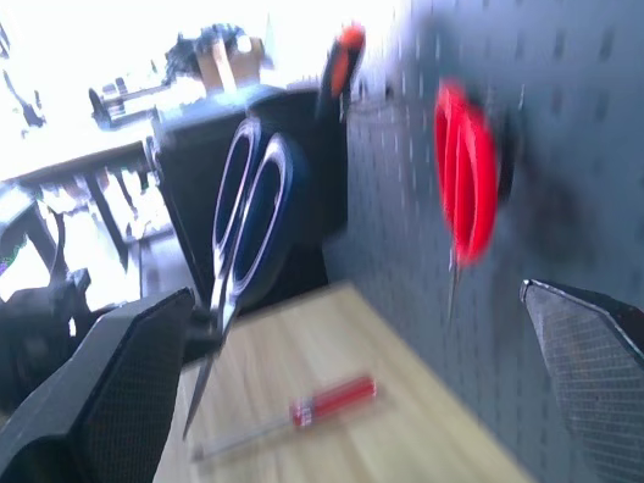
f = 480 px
Of the red screwdriver at pixel (x=296, y=414) and point (x=299, y=372), which sits deeper in the scene? Answer in JSON.
Answer: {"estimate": "point (x=299, y=372)"}
Of point (x=479, y=266) and point (x=547, y=262), which sits deeper in the scene? Answer in JSON.
Answer: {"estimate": "point (x=479, y=266)"}
Of point (x=372, y=148) and point (x=544, y=223), which sits deeper in the scene? Answer in JSON.
Answer: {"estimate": "point (x=372, y=148)"}
Of point (x=343, y=468) and point (x=25, y=248), which sits deeper in the scene? Answer in JSON.
Answer: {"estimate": "point (x=343, y=468)"}
How far from point (x=544, y=223) is the red screwdriver at pixel (x=296, y=414), in cm? Answer in JSON.
Answer: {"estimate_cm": 28.5}
How far is it from point (x=479, y=266) over to point (x=25, y=248), in cm? Answer in JSON.
Answer: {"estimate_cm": 26.2}
